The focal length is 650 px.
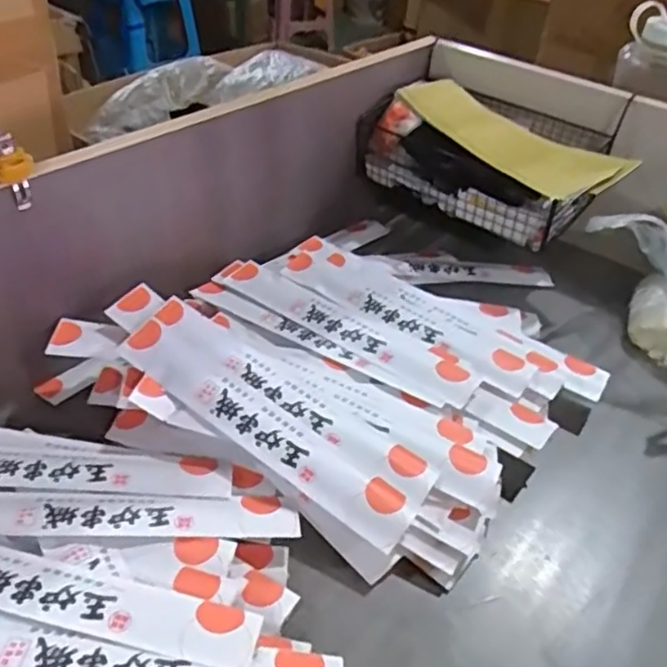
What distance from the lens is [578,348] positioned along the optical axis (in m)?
0.705

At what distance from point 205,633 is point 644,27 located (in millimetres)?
816

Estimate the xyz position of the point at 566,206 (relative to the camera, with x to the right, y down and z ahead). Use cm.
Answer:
(26.7, -14.6, 74.1)

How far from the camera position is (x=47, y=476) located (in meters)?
0.485

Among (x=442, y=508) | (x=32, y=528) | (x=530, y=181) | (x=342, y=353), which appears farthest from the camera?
(x=530, y=181)

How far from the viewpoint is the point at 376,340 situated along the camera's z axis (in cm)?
61.0

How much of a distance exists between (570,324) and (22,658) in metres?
0.609

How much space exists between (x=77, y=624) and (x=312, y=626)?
15.3 cm

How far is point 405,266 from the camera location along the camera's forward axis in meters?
0.774

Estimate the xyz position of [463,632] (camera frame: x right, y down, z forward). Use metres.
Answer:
(0.091, 0.211, 0.455)

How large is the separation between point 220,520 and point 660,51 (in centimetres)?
75.0

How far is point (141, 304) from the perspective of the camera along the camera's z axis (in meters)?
0.581

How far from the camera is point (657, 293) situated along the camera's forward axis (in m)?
0.705

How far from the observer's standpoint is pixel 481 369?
597 mm

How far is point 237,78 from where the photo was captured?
36.33 inches

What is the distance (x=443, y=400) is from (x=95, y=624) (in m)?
0.315

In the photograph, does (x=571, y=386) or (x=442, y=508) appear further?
(x=571, y=386)

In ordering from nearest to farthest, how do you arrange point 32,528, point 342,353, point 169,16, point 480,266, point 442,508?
point 32,528, point 442,508, point 342,353, point 480,266, point 169,16

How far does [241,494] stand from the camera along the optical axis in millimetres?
505

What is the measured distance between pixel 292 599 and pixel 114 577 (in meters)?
0.120

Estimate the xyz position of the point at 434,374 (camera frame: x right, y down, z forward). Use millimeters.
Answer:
(90, 37, 578)

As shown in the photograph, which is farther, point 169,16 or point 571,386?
point 169,16
